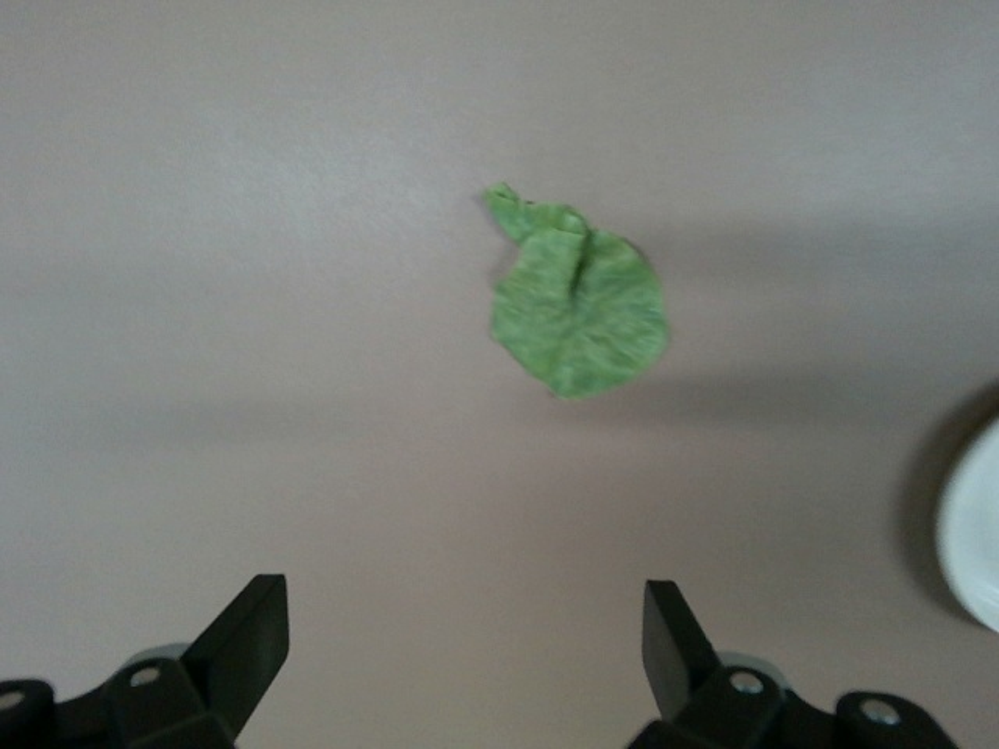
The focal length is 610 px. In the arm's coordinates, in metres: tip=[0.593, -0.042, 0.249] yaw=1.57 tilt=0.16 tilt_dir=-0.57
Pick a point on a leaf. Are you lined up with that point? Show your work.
Leaf: at (578, 308)
Where the gripper would land: (520, 391)
Offset right in the picture ≈ 0.038 m
Offset up in the picture ≈ 0.056 m
Picture right, in the arm's axes = (cos(yaw), sin(yaw)) = (cos(1.57), sin(1.57)) = (0.001, 1.000)
Picture up, in the arm's axes = (-sin(yaw), cos(yaw)) = (-1.000, 0.001)
Move = offset right · picture right + offset up · picture up = 0.038 · (0.001, 1.000) + 0.056 · (-1.000, 0.001) = (-0.056, 0.038) m
New position = tip + move = (0.593, -0.042) + (-0.056, 0.038) = (0.537, -0.004) m
Distance to move = √((-0.056)² + 0.038²) = 0.068 m
Lined up (within 0.02 m)? 0.068 ≥ 0.02, so no
